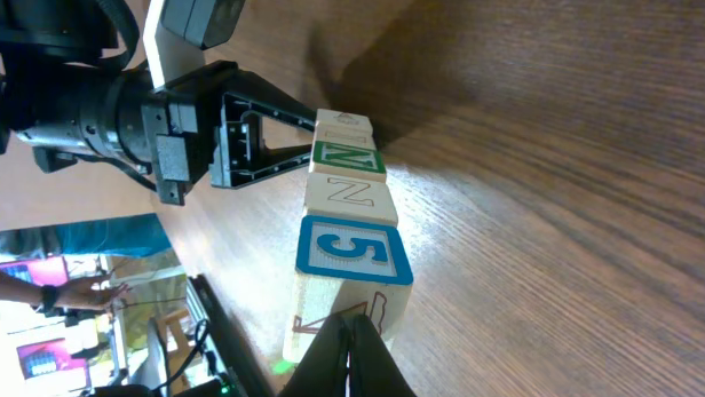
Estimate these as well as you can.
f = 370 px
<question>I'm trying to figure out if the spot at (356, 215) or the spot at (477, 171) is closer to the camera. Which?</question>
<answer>The spot at (356, 215)</answer>
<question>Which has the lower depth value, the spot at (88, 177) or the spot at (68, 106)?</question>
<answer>The spot at (68, 106)</answer>
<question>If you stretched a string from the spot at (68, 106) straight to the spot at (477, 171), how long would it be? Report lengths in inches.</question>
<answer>About 9.3 in</answer>
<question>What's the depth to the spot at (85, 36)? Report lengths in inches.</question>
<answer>About 8.4 in</answer>
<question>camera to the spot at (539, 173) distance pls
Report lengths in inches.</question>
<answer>About 5.8 in</answer>
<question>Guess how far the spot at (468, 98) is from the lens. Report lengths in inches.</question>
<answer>About 6.6 in</answer>
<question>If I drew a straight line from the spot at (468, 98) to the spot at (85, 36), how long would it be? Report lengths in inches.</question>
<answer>About 8.7 in</answer>
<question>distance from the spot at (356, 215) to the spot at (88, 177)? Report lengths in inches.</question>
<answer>About 31.1 in</answer>
